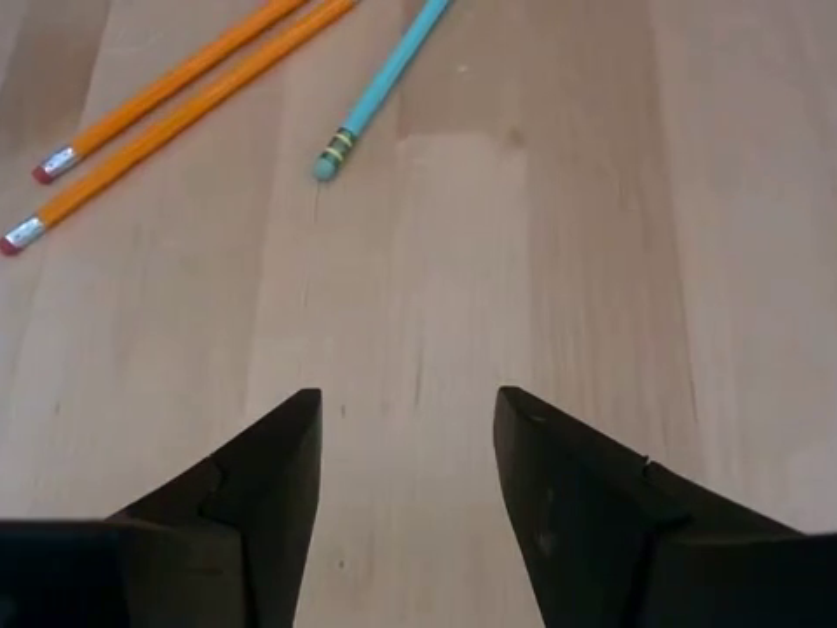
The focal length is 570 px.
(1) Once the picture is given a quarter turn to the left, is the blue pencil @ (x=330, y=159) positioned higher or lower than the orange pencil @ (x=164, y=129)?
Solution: higher
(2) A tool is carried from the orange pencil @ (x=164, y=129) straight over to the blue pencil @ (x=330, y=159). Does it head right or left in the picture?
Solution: right
